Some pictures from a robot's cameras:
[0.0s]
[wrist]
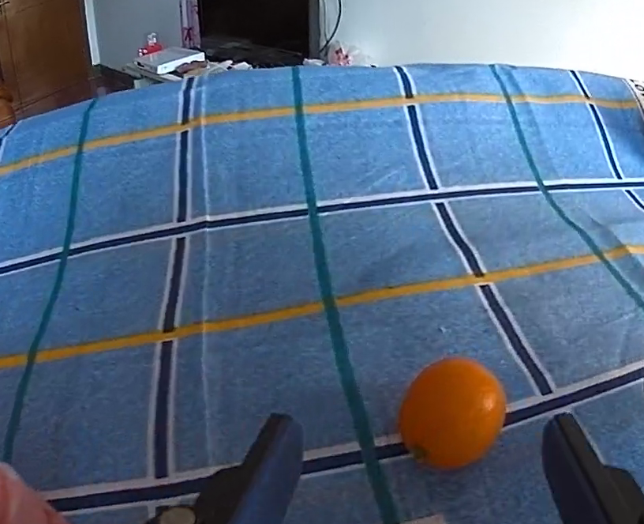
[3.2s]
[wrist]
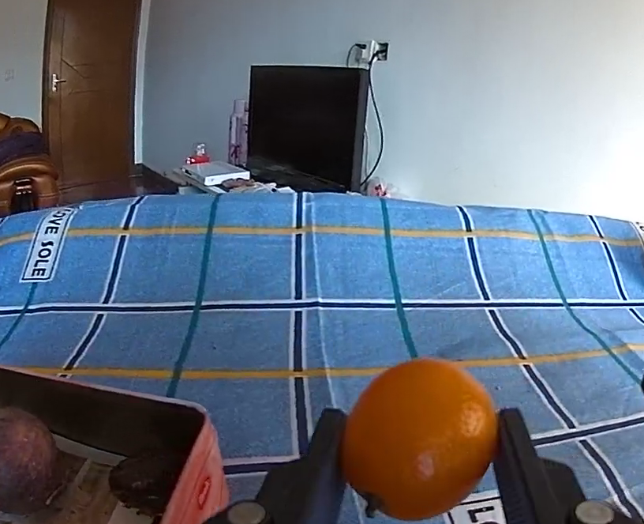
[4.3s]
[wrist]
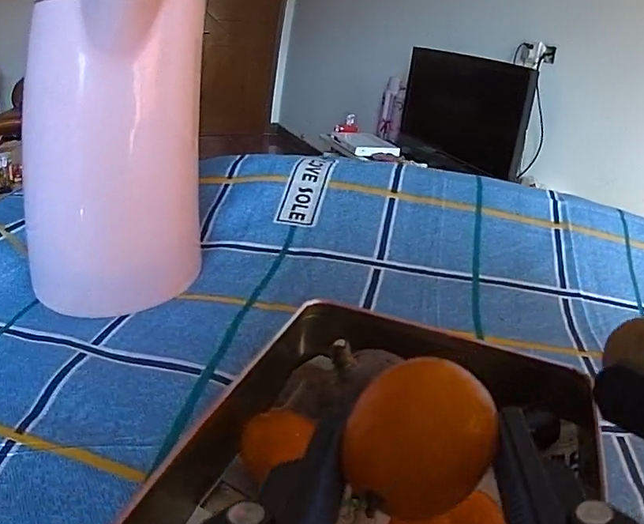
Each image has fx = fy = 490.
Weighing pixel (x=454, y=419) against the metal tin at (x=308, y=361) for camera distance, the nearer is pixel (x=454, y=419).
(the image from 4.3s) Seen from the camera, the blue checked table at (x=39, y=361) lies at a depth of 10 inches.
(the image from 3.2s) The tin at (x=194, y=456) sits 7 inches from the camera.
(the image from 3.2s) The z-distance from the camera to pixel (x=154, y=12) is 144 inches.
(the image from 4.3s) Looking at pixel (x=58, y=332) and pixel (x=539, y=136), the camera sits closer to pixel (x=58, y=332).
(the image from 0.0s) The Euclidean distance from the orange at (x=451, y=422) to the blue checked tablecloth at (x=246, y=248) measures 6 inches.
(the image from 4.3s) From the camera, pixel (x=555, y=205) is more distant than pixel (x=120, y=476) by 10 inches.
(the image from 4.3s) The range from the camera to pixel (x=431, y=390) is 4 inches.
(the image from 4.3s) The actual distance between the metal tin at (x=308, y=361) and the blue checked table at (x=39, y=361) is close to 6 inches.
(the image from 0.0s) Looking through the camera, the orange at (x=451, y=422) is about 6 inches away.
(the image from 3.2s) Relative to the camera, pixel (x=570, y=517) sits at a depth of 3 inches.
